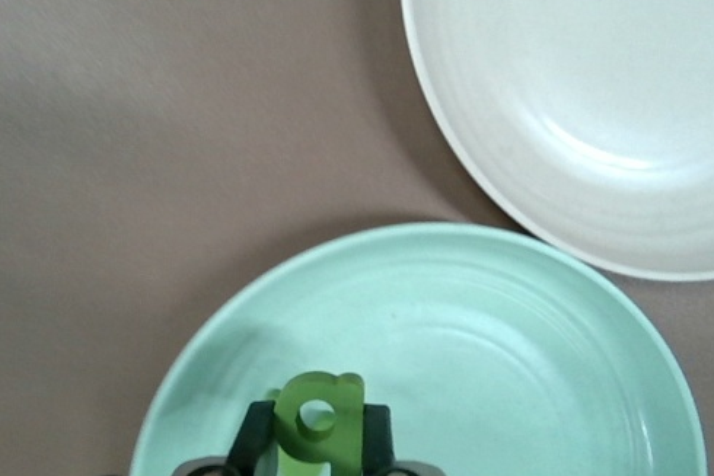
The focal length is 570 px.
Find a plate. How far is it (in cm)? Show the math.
Location: (519, 373)
Opposite edges: (193, 339), (699, 426)
Apparent size = sqrt((699 - 193)**2 + (426 - 339)**2) = 513 px
Actual size ~ 17.3 cm
Distance from the camera = focal length * actual size / apparent size = 570 * 17.3 / 513 = 19.2 cm
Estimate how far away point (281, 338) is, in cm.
19.8
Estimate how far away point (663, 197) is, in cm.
20.9
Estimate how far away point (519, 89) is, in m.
0.201
